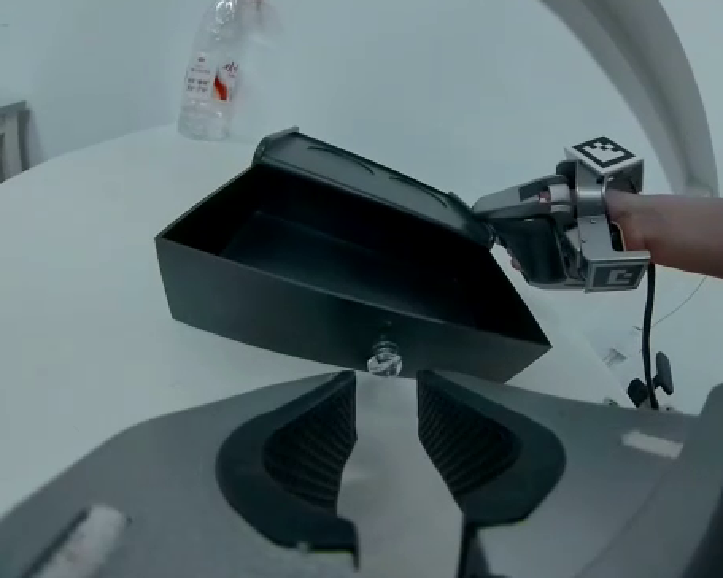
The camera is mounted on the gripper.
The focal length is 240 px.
Along the viewing direction, how far away is the spot at pixel <297, 262>? [inches] -> about 8.1 inches
the spot at pixel <398, 380> vs the spot at pixel <350, 167>, which is further away -> the spot at pixel <350, 167>
From where this photo was taken, how far away is the spot at pixel <417, 104>? [inches] -> about 14.7 inches
Please estimate how far the spot at pixel <350, 167> lies from the spot at pixel <499, 138>. [inches] -> about 16.4 inches
Does the spot at pixel <460, 226> fall at a range of less than 20 inches from the camera? -> yes
Distance from camera: which is greater, the spot at pixel <499, 138> or the spot at pixel <177, 177>? -> the spot at pixel <499, 138>
Between the spot at pixel <297, 262> and the spot at pixel <177, 177>, what's the distance? [inches] -> about 7.7 inches
